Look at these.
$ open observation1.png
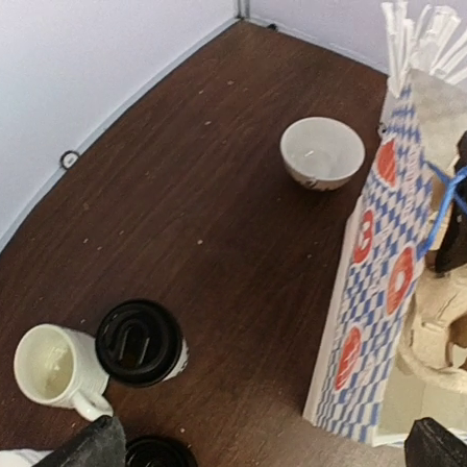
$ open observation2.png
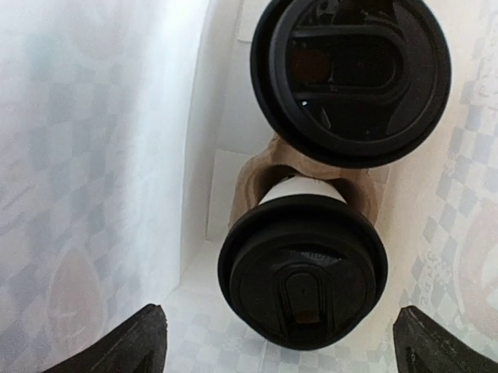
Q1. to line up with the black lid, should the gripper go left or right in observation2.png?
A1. right

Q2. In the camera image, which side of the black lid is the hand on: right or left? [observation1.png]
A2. right

